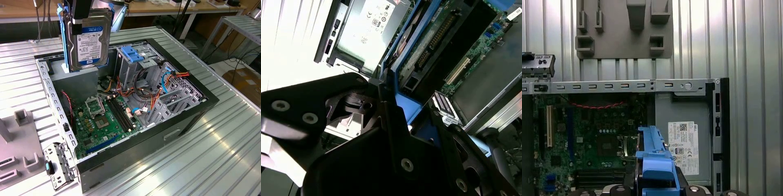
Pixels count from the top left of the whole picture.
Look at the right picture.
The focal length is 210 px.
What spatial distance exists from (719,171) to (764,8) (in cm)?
37.9

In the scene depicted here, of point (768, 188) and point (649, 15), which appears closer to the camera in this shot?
point (649, 15)

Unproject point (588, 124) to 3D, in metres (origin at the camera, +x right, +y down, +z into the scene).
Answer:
(-0.135, 0.056, 0.432)

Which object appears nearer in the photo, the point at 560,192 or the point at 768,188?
the point at 560,192

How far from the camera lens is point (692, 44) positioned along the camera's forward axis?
0.461 m

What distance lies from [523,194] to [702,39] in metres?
0.481

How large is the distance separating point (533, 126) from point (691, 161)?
1.090 feet

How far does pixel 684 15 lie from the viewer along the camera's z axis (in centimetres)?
45.8

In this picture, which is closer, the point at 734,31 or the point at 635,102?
the point at 635,102

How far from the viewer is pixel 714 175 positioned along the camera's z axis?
0.975 feet

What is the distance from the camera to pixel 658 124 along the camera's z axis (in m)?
0.300

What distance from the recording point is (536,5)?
1.444 feet

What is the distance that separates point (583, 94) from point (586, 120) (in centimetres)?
15.4

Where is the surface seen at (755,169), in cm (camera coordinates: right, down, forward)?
(22.8, 15.8, 47.4)

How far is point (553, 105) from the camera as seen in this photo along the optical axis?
1.400ft

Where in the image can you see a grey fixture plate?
(624, 12)

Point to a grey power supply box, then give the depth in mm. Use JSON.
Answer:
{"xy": [684, 142], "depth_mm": 303}

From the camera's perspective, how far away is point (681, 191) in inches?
4.64

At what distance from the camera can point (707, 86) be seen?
294mm
